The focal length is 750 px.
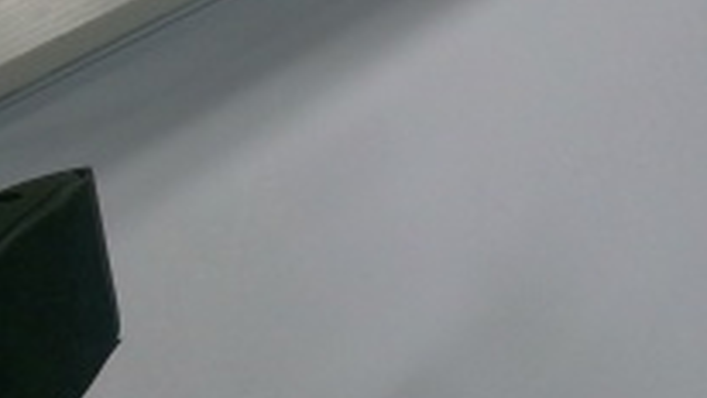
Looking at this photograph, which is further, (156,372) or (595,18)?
(595,18)

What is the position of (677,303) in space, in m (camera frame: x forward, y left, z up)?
(0.175, -0.079, -0.025)

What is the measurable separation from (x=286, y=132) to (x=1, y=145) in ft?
0.254

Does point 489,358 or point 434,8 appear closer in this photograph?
point 489,358

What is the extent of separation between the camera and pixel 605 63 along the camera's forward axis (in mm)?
226

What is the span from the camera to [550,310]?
0.174 m

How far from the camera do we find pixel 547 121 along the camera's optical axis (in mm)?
211

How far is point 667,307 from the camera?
0.174 metres

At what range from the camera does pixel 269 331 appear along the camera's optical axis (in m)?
0.173

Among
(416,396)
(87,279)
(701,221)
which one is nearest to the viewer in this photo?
(87,279)

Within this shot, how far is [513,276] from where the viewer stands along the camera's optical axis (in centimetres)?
18.0

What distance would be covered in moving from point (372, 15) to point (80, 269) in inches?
6.65

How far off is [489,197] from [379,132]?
0.037 metres

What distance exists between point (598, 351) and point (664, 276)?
0.094 feet

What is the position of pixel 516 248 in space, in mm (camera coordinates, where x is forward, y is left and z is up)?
(185, -41, -13)

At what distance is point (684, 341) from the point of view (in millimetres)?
169

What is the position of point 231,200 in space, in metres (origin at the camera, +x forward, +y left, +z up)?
(0.196, 0.031, -0.001)

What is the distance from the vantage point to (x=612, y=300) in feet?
0.577

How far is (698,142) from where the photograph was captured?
0.676 feet

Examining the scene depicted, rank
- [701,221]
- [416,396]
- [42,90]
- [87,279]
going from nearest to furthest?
[87,279] → [416,396] → [701,221] → [42,90]

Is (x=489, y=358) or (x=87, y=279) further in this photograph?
(x=489, y=358)

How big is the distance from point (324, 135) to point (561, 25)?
8.8cm
